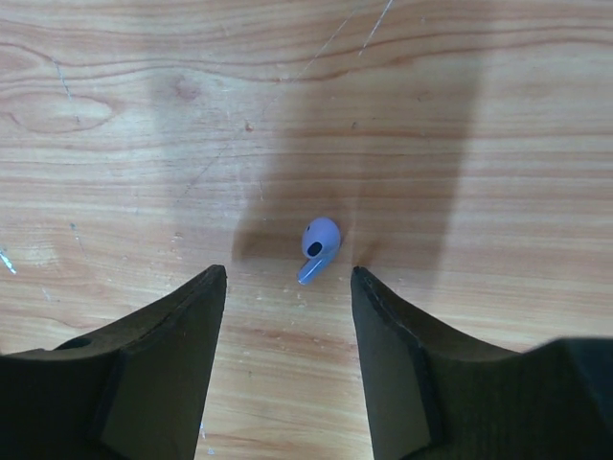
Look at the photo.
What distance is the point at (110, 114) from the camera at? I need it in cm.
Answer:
13.5 centimeters
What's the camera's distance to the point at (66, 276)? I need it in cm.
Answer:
18.2 centimeters
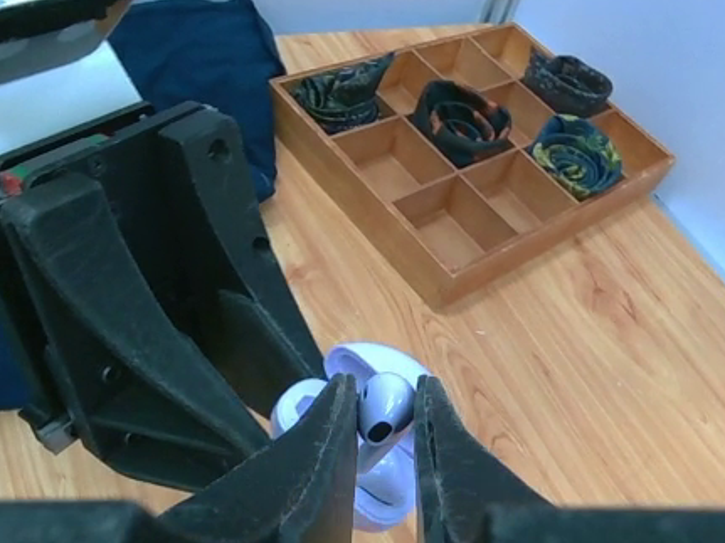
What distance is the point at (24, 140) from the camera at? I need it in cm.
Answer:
17.9 centimeters
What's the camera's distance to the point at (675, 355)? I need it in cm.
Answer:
56.6 centimeters
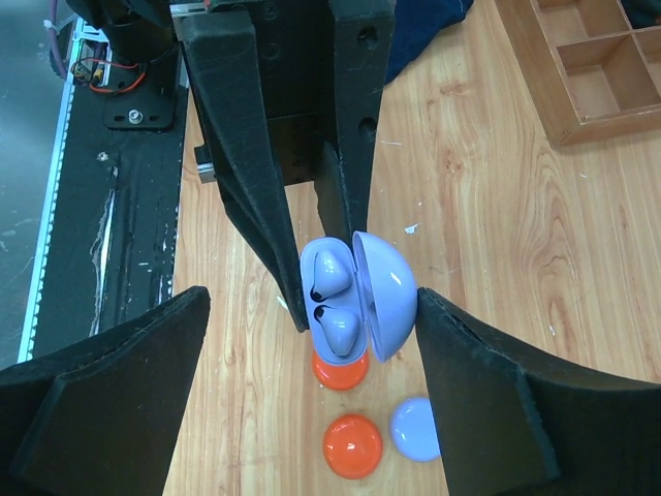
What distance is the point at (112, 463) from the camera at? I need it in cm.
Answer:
8.3 centimeters
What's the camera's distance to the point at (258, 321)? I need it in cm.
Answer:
36.5 centimeters
